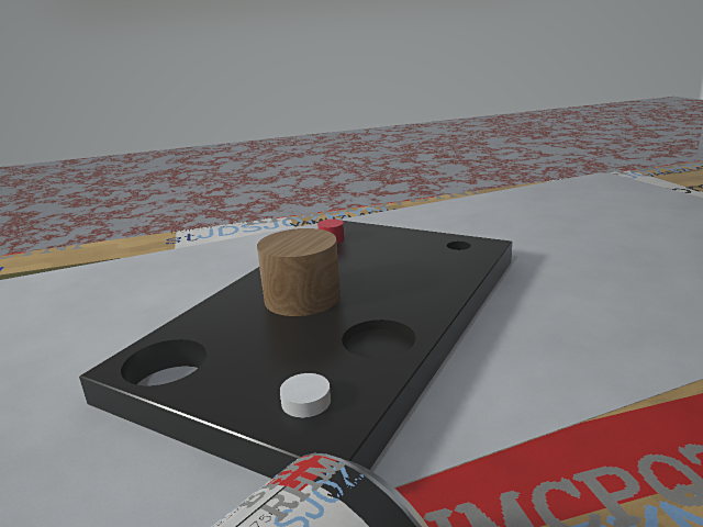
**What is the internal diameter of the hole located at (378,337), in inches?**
1.3 inches

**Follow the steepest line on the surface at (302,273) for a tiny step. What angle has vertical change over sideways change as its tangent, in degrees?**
90°

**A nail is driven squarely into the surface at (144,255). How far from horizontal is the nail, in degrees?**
89°

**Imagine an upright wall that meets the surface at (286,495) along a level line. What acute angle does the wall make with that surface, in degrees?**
74°

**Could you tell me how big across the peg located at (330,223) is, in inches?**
0.7 inches

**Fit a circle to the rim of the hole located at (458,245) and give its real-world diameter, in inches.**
0.6 inches

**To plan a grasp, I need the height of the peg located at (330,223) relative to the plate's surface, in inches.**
0.5 inches

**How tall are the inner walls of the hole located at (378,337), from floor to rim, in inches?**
0.2 inches

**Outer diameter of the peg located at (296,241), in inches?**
1.5 inches

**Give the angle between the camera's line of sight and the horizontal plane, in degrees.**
23°

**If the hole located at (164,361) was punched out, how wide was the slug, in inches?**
1.4 inches

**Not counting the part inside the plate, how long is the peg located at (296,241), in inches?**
1.2 inches

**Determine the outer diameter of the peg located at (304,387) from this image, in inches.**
0.7 inches

